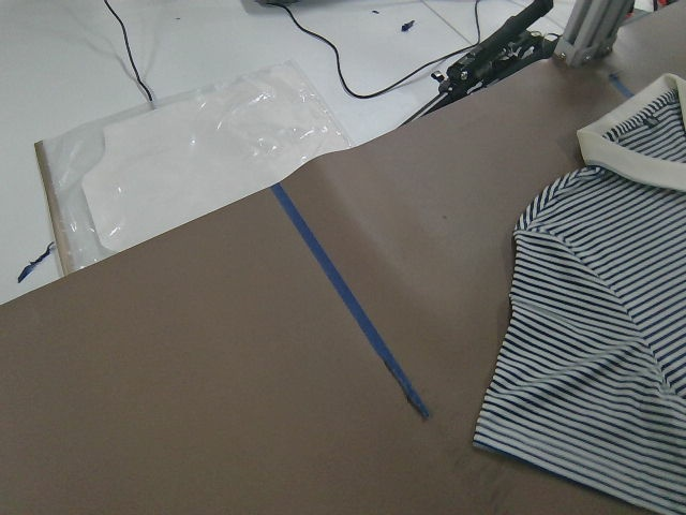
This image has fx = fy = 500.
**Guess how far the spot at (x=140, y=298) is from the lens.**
42.5 centimeters

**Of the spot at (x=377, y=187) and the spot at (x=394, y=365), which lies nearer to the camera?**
The spot at (x=394, y=365)

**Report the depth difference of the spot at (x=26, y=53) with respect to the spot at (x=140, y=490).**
39.1 centimeters

